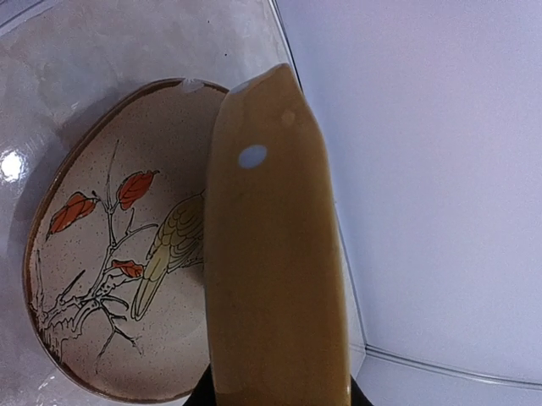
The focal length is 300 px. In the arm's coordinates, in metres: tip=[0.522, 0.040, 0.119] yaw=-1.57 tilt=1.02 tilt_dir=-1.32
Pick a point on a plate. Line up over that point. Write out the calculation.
Plate: at (113, 278)
Where the gripper would land: (124, 278)
Offset right in the image ≈ -0.006 m
Offset up in the image ≈ 0.003 m
Image right, in the arm's axes = (cos(yaw), sin(yaw)) = (cos(-1.57), sin(-1.57)) = (0.001, -1.000)
Image up, in the arm's axes = (-sin(yaw), cos(yaw)) = (1.000, 0.001)
Move = offset right * image right + offset up * image up = -0.006 * (0.001, -1.000) + 0.003 * (1.000, 0.001) = (0.003, 0.006) m
Target = tip + move = (0.522, 0.040) + (0.003, 0.006) = (0.525, 0.046) m
Length of the move = sqrt(0.003^2 + 0.006^2) = 0.007 m
Already lined up (within 0.02 m)? 0.007 < 0.02, so yes
